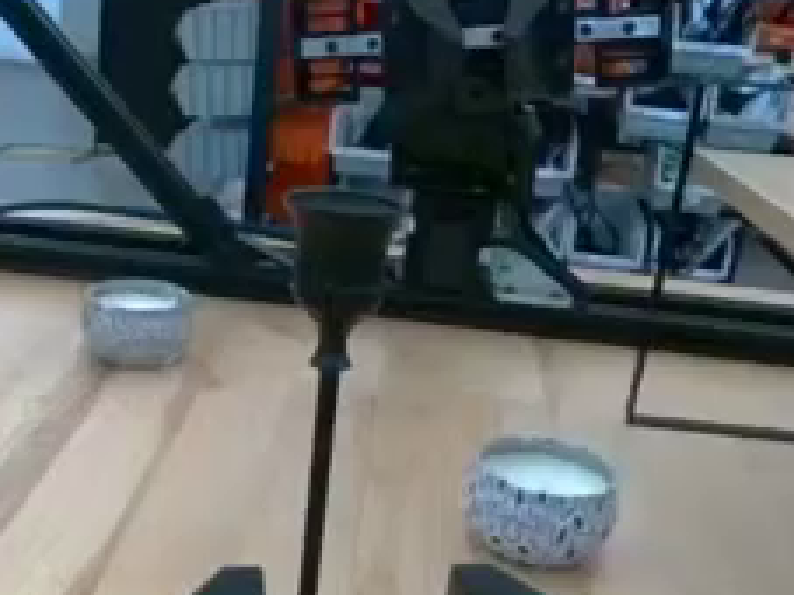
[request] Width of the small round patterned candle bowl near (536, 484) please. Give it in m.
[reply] 0.059m
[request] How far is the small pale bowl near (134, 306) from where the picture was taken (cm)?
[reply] 62.0cm
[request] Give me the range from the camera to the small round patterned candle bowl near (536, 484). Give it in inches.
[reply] 17.8in
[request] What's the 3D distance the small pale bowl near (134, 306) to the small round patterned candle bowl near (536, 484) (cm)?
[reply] 25.9cm
